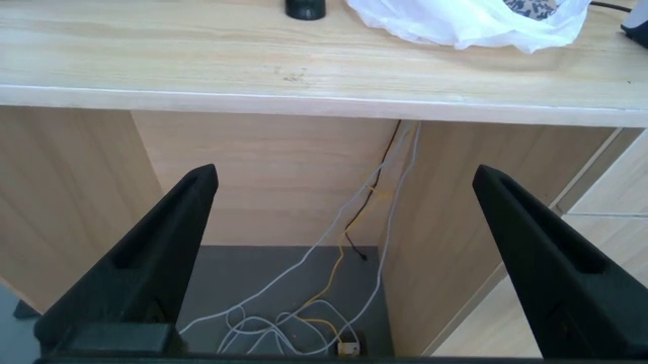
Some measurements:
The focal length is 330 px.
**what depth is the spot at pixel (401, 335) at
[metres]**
Estimated at 0.913 metres.

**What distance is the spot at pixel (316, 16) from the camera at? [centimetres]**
Approximately 37.6 centimetres.

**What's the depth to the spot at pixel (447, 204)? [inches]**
Depth: 25.8 inches.

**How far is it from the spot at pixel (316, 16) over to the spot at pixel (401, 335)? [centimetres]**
Around 84.0 centimetres, point to point.

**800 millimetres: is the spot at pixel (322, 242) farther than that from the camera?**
yes

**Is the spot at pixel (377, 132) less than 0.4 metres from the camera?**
no

